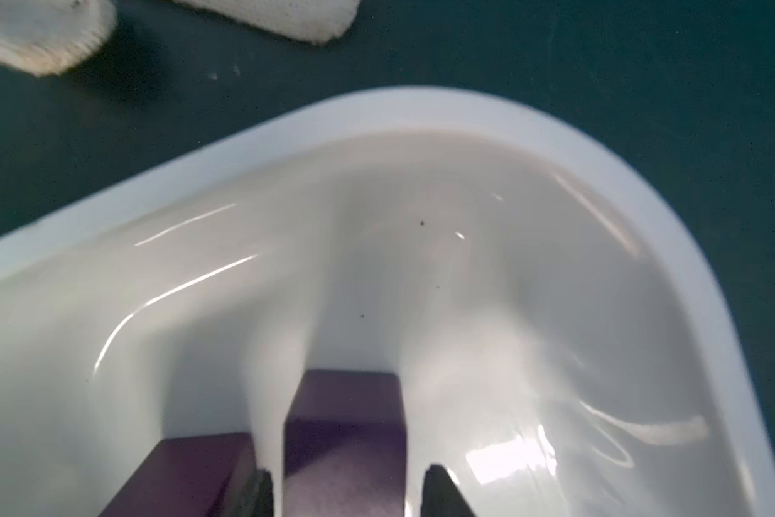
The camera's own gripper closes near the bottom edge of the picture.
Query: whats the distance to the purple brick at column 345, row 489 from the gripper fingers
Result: 3 millimetres
